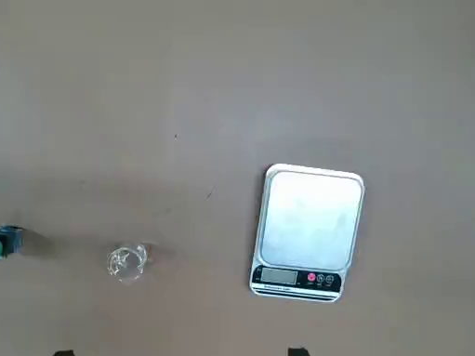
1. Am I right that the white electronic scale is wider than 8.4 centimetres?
Yes.
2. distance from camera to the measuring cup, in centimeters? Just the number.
56.5
